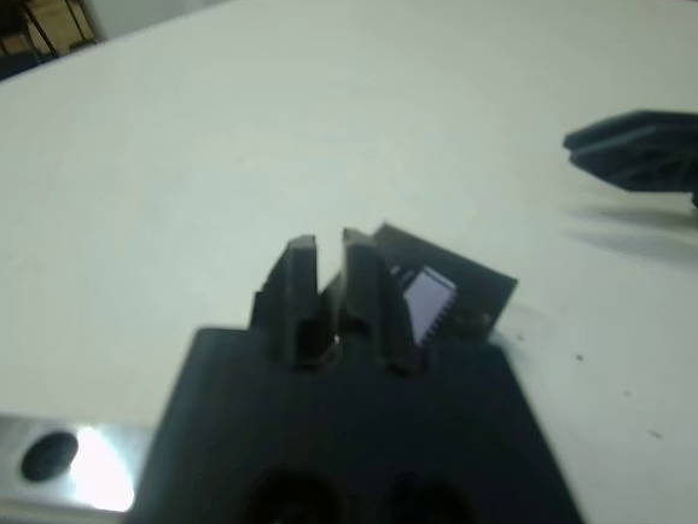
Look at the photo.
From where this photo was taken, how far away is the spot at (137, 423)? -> roughly 12.2 cm
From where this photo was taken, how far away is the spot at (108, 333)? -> roughly 14.9 cm
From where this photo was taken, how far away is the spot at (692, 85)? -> roughly 28.6 cm
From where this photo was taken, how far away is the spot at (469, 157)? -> roughly 23.4 cm
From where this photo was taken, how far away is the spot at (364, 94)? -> roughly 30.7 cm
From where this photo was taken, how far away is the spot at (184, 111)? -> roughly 30.7 cm
